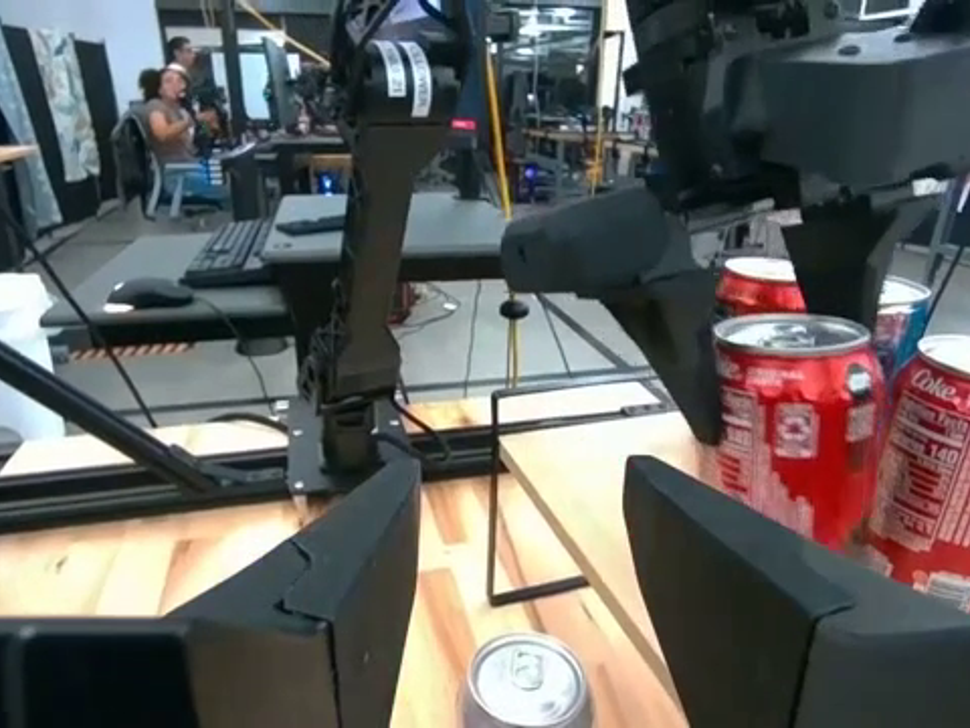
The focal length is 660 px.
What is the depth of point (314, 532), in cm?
7.6
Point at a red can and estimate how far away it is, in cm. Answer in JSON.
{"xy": [803, 385], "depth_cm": 23.1}
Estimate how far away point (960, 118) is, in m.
0.190
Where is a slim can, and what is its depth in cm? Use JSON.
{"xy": [524, 686], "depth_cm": 29.6}
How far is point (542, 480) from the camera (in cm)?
40.6
